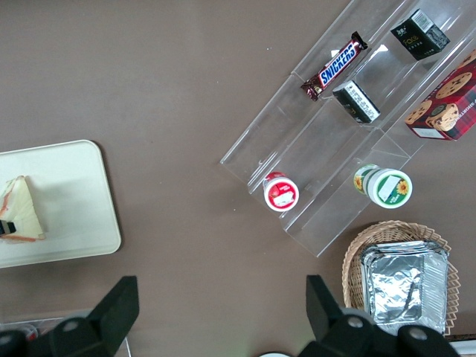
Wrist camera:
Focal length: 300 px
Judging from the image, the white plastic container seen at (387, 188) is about 0.076 meters long.
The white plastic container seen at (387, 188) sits 0.389 meters from the camera.
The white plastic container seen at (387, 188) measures 0.046 meters across.
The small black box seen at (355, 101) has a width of 0.036 meters.
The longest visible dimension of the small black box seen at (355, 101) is 0.072 meters.
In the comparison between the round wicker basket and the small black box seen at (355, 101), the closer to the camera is the small black box.
